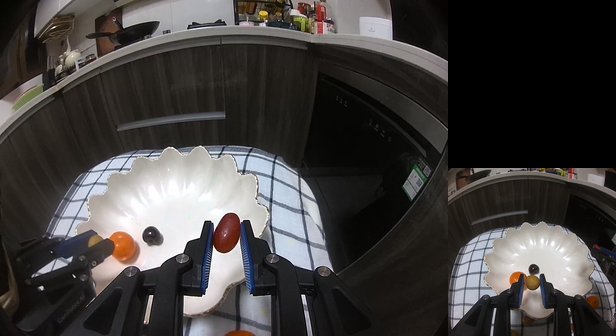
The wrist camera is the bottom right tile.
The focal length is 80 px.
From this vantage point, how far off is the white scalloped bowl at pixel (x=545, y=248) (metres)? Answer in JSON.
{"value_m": 0.275}

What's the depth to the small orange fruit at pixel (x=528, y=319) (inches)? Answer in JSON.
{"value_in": 4.8}

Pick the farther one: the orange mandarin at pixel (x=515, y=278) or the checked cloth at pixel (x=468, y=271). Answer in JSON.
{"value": "checked cloth"}

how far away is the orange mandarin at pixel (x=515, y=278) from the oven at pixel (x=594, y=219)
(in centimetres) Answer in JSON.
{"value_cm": 60.6}

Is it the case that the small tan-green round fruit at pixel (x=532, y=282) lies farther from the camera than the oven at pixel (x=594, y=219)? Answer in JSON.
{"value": false}

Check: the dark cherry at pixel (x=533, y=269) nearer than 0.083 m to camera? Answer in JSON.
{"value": false}

